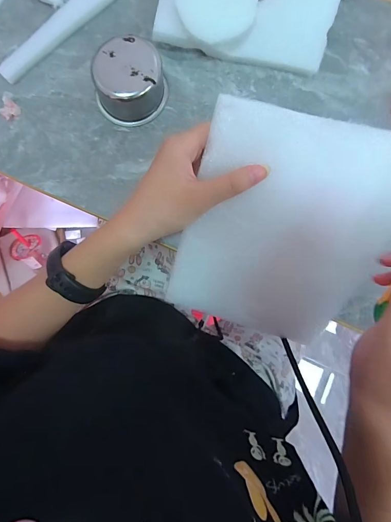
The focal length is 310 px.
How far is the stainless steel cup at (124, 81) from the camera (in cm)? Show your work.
Opposite edges: (129, 35), (129, 127)
Physical span ≈ 9.4 cm
Apparent span = 127 - 35 = 92 px
Distance from the camera = focal length × physical span / apparent span = 310 × 9.4 / 92 = 31.7 cm
